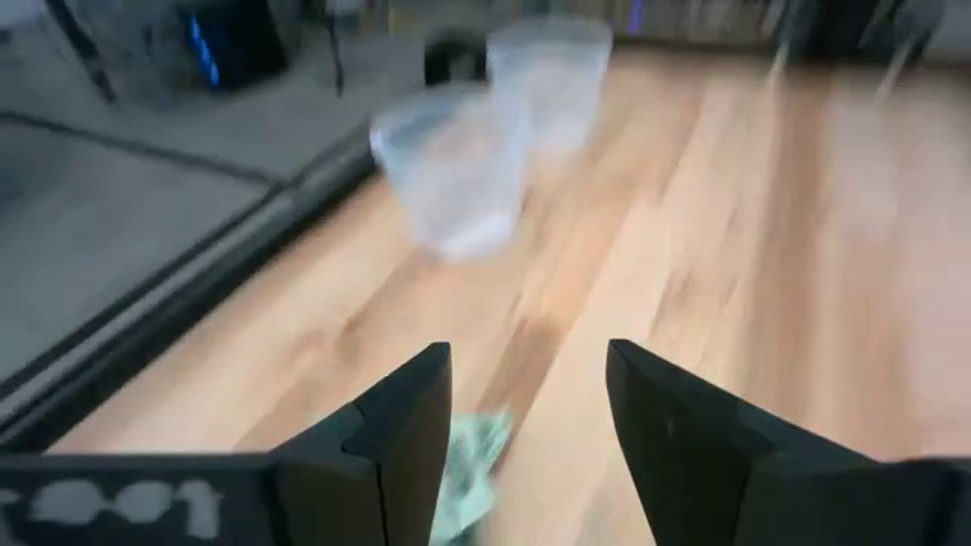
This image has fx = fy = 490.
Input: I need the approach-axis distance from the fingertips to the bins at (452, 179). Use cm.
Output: 19.8 centimeters
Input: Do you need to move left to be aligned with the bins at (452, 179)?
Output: Yes
